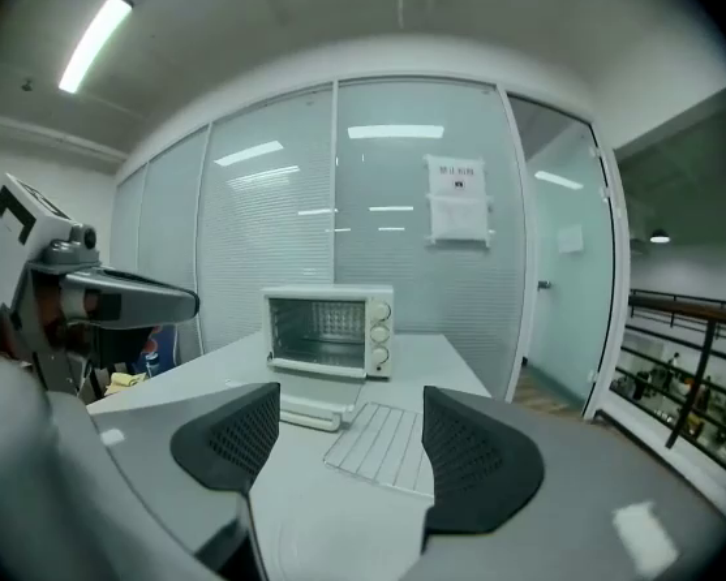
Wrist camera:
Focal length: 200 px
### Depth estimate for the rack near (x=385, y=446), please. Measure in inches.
about 12 in

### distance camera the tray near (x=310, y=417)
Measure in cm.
about 36 cm

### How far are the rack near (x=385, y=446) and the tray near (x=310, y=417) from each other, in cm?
about 16 cm

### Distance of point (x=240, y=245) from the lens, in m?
about 1.13 m

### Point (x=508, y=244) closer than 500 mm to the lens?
no

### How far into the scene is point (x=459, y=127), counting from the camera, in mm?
about 891 mm

